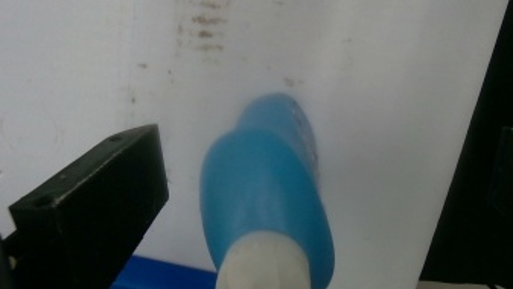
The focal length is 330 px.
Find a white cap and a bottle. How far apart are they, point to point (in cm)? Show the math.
White cap: at (264, 274), depth ≈ 11.0 cm
Bottle: at (268, 235), depth ≈ 11.9 cm
Difference in the image plane ≈ 1.0 cm
Depth difference = 11.9 - 11.0 = 0.9 cm
Straight-line distance = sqrt(difference in the image plane^2 + depth difference^2) = sqrt(1.0^2 + 0.9^2) = 1.3 cm
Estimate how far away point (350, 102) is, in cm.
28.6
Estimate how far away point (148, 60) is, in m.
0.281
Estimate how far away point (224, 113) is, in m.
0.290
